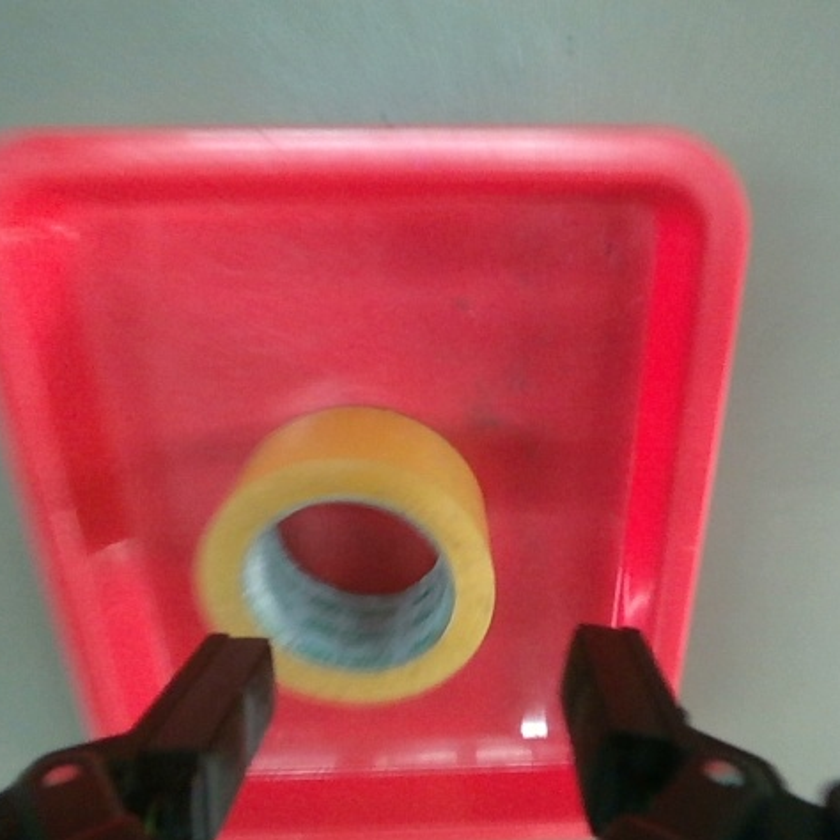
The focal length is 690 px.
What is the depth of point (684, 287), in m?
0.249
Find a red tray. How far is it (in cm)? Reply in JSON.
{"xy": [181, 291], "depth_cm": 25.7}
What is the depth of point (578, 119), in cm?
24.2
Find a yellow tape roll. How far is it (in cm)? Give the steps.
Location: (350, 647)
Edge pixels: (240, 482), (482, 637)
Apparent size = √((482 - 240)² + (637 - 482)²) = 287 px
Real size ≈ 10.9 cm
Depth = focal length · real size / apparent size = 690 · 10.9 / 287 = 26.2 cm
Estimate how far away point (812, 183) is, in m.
0.254
